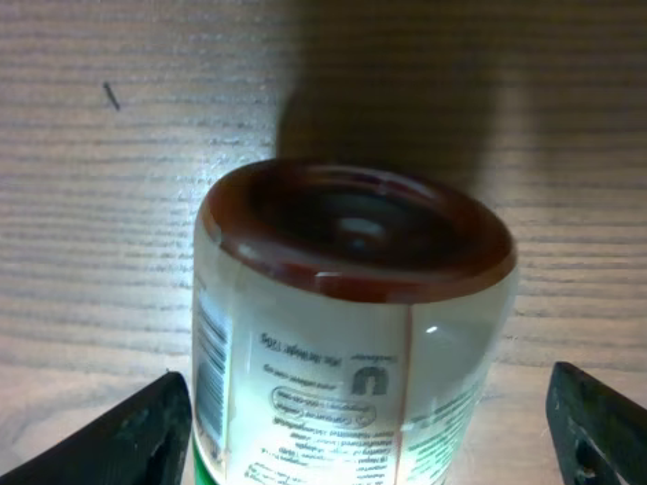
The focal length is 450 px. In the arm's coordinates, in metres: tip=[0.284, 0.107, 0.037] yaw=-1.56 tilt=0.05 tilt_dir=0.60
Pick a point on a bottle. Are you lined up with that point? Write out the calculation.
Bottle: pixel (374, 397)
Spot straight below the gripper: (359, 409)
Gap right in the picture: about 0.003 m
Gap up in the picture: about 0.019 m
Picture right, in the arm's axes = (cos(yaw), sin(yaw)) = (cos(-1.56), sin(-1.56)) = (0.011, -1.000)
Picture up, in the arm's axes = (-sin(yaw), cos(yaw)) = (1.000, 0.011)
Move = gap right * picture right + gap up * picture up = 0.003 * (0.011, -1.000) + 0.019 * (1.000, 0.011) = (0.019, -0.003) m
New position = tip + move = (0.284, 0.107) + (0.019, -0.003) = (0.303, 0.104) m
Length of the move = sqrt(0.019^2 + (-0.003)^2) = 0.019 m
Lined up (within 0.02 m)? 0.019 < 0.02, so yes
